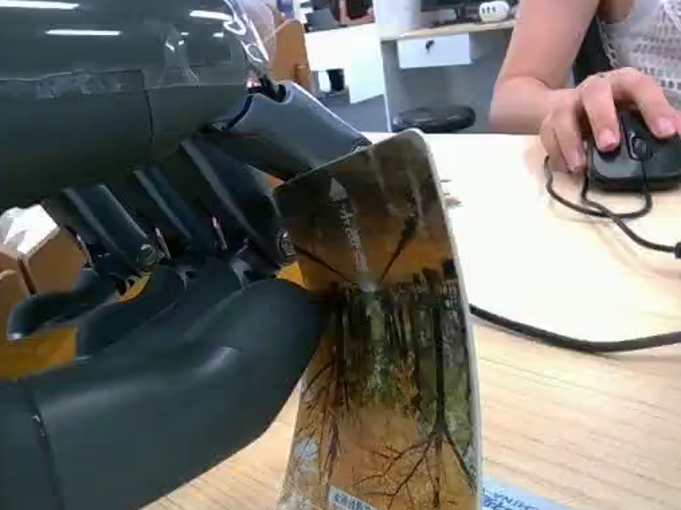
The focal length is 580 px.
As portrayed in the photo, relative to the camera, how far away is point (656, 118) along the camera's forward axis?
34.7cm

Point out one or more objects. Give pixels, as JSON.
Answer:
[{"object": "card", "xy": [380, 368]}]

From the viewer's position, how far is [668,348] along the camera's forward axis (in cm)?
21.1

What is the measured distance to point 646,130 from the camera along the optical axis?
0.356 metres

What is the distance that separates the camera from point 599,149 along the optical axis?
35.9 centimetres
